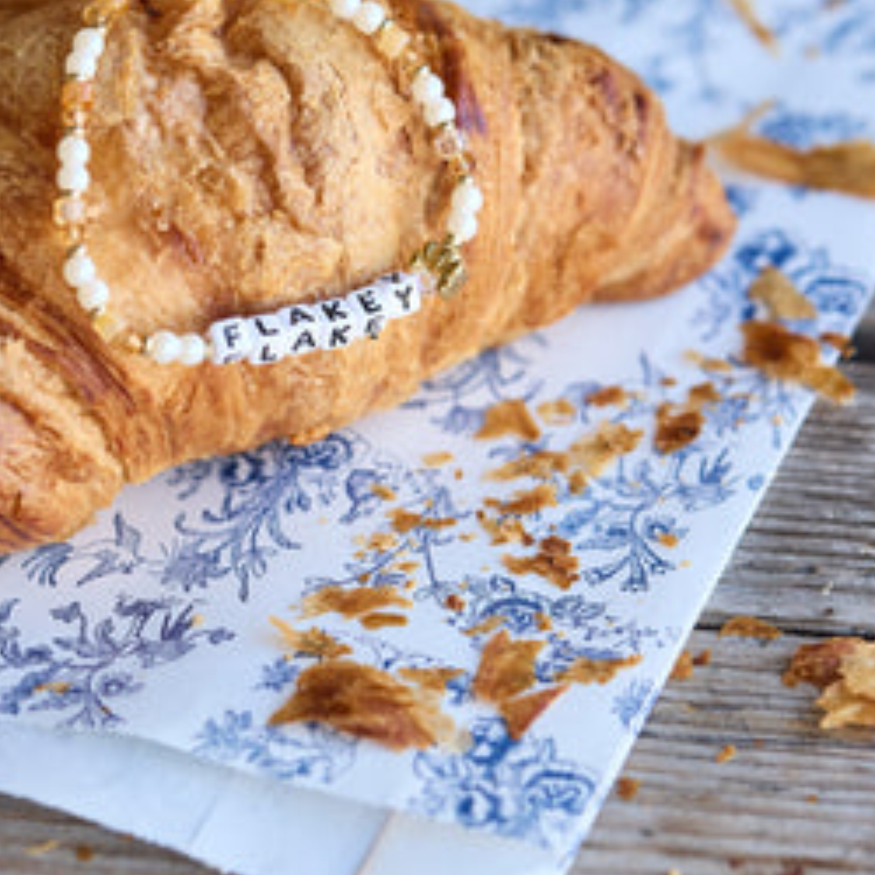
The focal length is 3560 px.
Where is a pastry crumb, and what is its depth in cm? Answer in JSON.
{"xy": [372, 705], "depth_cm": 49.2}
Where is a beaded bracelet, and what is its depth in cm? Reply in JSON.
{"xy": [285, 320], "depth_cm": 50.0}
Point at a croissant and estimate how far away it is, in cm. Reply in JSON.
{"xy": [187, 229], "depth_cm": 50.0}
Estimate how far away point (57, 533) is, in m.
0.509
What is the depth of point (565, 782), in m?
0.486
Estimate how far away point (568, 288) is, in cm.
53.9
